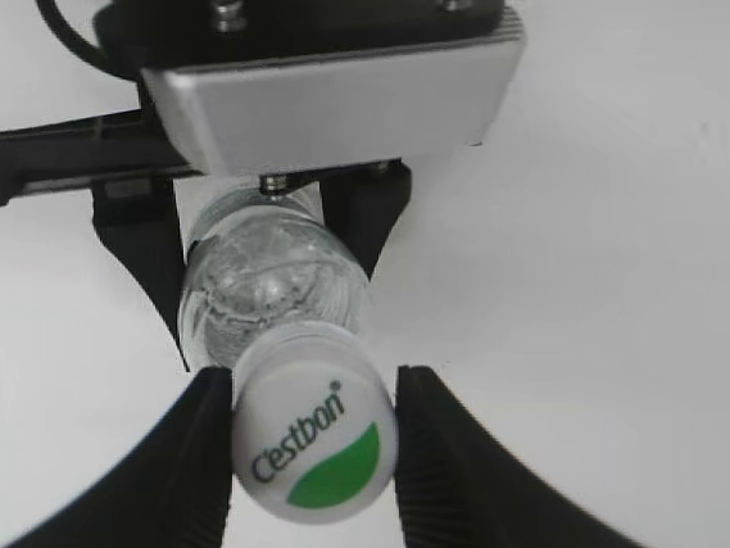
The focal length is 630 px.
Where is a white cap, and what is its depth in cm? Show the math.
Position in the image: (314, 443)
Edges: (314, 322), (314, 522)
Span in pixels = 522 − 322 = 200 px
Physical span ≈ 3.6 cm
Distance from the camera = focal length × physical span ÷ span in pixels = 630 × 3.6 ÷ 200 = 11.3 cm
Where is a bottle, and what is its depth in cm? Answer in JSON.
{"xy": [275, 291], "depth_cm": 16.5}
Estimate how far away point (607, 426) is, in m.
0.341
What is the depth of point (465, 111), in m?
0.127
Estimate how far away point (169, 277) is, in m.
0.199
